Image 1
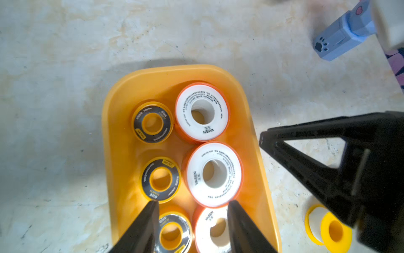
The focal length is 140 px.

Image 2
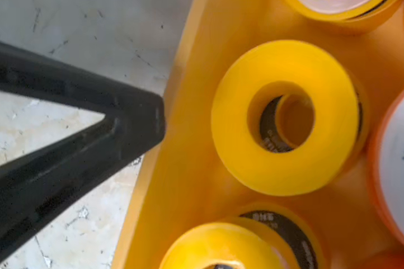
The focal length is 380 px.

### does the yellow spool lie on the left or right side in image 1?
right

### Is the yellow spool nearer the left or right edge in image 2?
right

